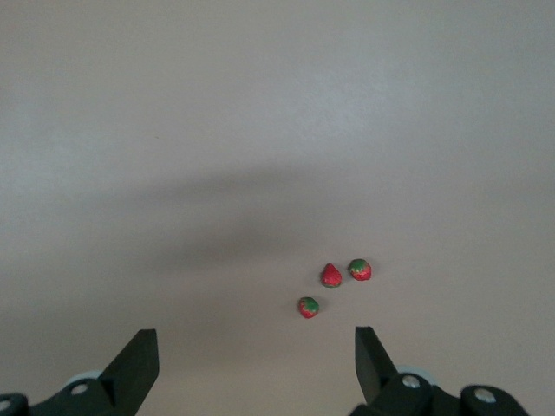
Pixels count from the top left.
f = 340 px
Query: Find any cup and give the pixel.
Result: This photo doesn't show any cup.
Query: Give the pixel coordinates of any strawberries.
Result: x=331, y=276
